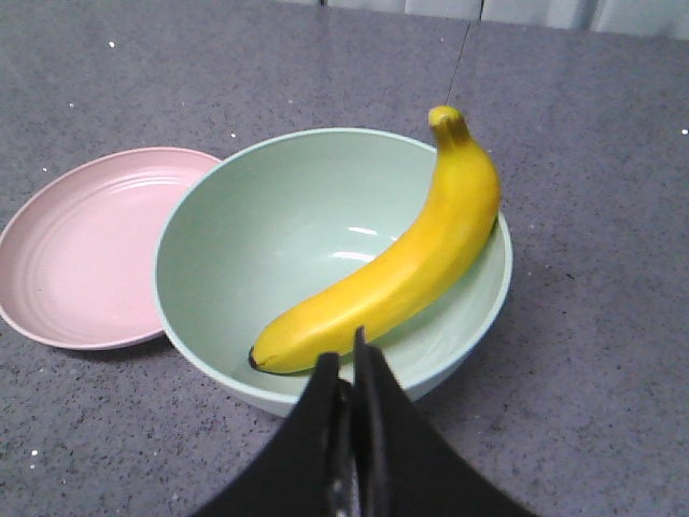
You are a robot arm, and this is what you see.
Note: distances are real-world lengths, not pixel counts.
I want to know how far the point at (325, 232) is from the point at (107, 479). Answer in a sentence.
It's about 208mm.
I want to know how far the point at (517, 84) is from the point at (669, 163). Answer in a sentence.
It's about 165mm.
I want to know how far the point at (102, 364) is from the point at (196, 290). Answer in a sentence.
It's about 99mm.
Does the point at (517, 84) lie beyond 1000mm of the camera? Yes or no?
No.
Depth reading at the point at (107, 479)? Tell me briefly.
312mm, roughly.
Is the point at (102, 364) set back farther from the camera than the point at (516, 73)? Yes or no?
No.
